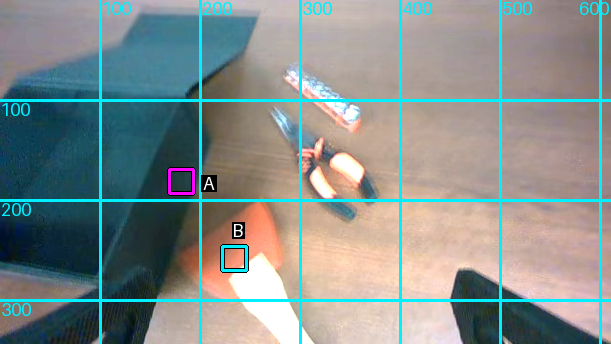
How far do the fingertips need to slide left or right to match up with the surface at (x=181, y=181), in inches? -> left: 4.8 in
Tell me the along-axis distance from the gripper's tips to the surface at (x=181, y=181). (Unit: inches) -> 7.9 in
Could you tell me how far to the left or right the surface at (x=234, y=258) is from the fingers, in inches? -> left: 2.6 in
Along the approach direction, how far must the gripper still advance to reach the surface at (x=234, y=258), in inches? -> 6.5 in
